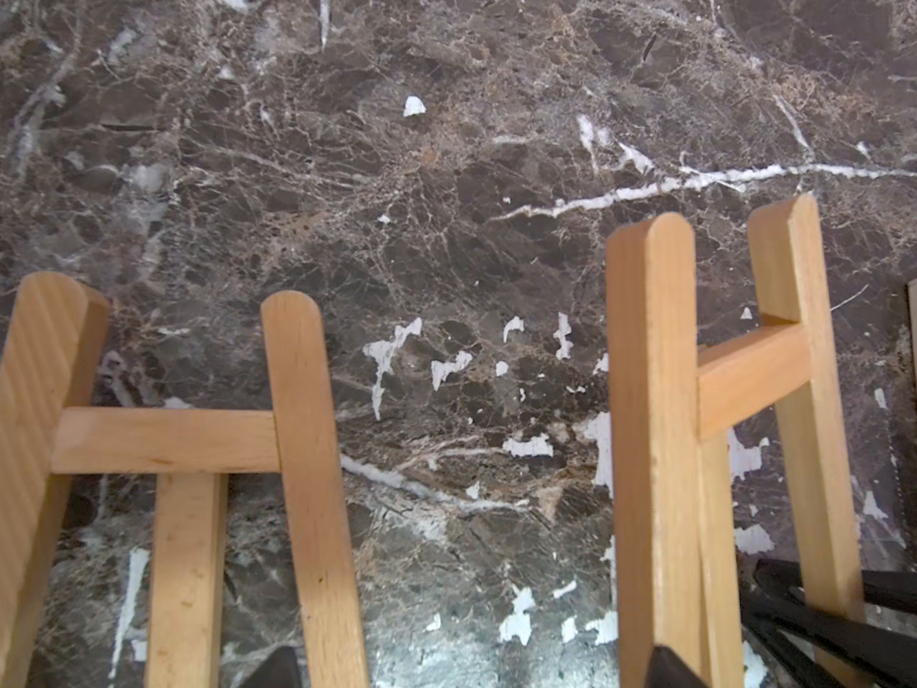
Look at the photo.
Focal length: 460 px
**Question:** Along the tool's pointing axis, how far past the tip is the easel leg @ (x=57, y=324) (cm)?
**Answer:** About 7.1cm.

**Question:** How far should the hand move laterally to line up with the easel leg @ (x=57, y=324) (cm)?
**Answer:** Probably 12.3cm to the left.

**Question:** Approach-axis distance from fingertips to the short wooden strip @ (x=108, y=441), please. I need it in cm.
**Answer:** Approximately 5.8cm.

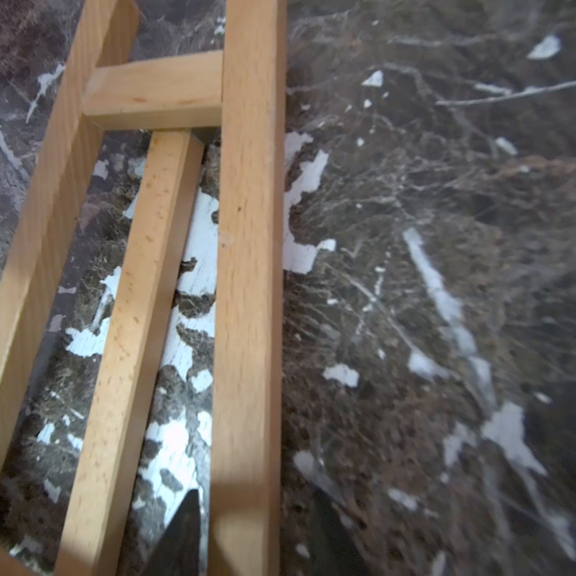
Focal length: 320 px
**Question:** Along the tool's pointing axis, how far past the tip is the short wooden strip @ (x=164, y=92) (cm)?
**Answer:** About 7.1cm.

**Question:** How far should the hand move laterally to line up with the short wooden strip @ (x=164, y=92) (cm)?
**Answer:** Probably 3.3cm to the left.

